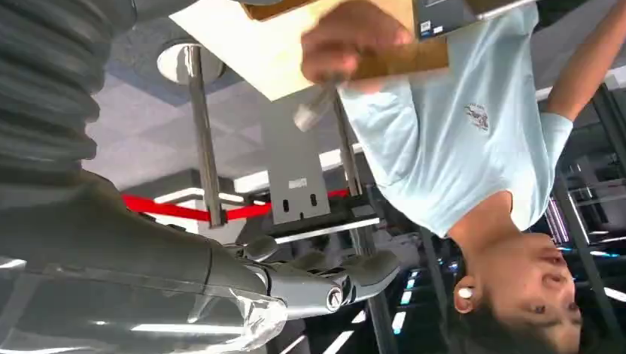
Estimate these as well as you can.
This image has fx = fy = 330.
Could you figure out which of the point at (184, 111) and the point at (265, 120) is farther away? The point at (184, 111).
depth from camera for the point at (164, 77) About 1.82 metres.
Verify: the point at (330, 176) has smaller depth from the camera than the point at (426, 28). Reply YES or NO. NO.
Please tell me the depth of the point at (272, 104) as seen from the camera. About 1.29 metres.
